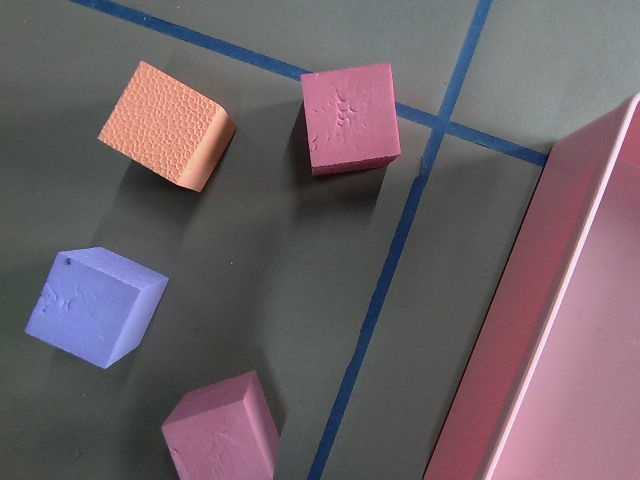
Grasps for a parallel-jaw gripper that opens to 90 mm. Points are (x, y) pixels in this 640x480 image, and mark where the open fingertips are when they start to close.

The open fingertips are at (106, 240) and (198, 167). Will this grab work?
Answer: No

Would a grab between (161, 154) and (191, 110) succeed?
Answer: No

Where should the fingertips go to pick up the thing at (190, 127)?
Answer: [[146, 182], [206, 82]]

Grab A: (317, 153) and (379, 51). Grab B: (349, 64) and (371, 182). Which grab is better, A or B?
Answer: B

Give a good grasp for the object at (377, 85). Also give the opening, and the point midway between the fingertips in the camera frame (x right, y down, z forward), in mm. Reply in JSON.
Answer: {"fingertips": [[292, 132], [404, 118]], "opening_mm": 82, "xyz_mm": [20, -82, 336]}

